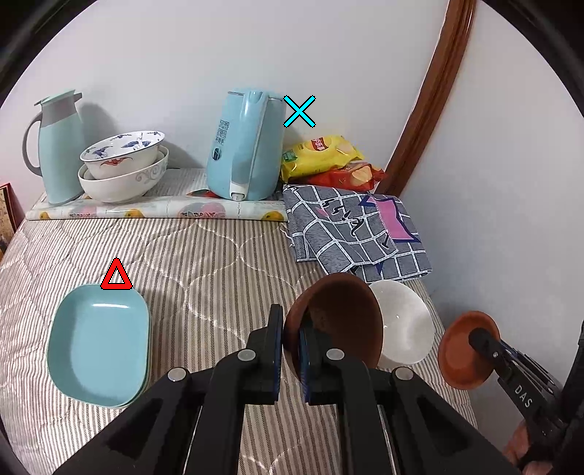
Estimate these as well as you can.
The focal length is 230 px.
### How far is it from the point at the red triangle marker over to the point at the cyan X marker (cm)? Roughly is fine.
As the crow flies, the point at the red triangle marker to the point at the cyan X marker is 48 cm.

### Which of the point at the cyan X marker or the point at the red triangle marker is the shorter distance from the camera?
Looking at the point at the cyan X marker and the point at the red triangle marker, what sits nearer the lens is the point at the red triangle marker.

